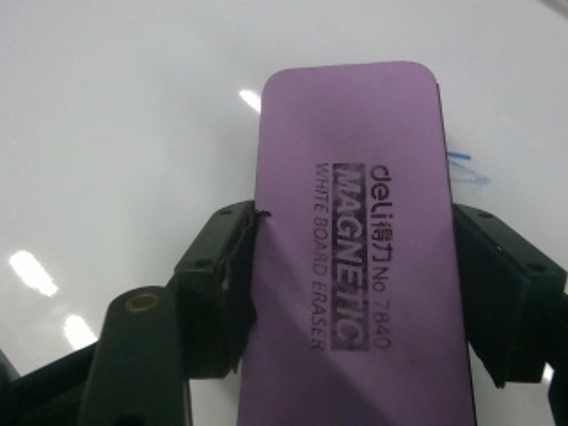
* **shallower of the surface at (547, 149) and the surface at (421, 279):** The surface at (421, 279).
* **purple magnetic whiteboard eraser in view:** 1.
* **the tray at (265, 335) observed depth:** No tray in view.
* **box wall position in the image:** No box wall visible.
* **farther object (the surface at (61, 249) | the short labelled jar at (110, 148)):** Not in view.
